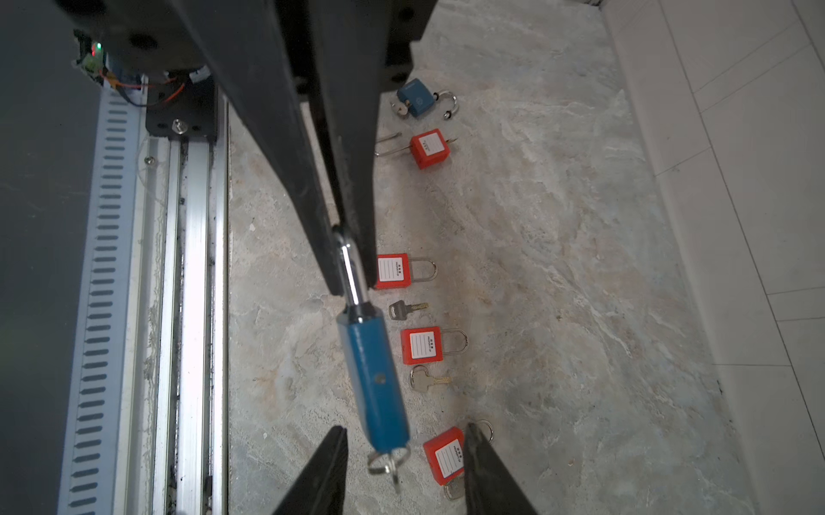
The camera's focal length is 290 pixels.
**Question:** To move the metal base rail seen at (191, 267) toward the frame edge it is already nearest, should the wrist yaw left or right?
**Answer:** right

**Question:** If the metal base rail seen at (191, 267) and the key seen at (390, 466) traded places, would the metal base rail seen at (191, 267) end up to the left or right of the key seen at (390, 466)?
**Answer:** right

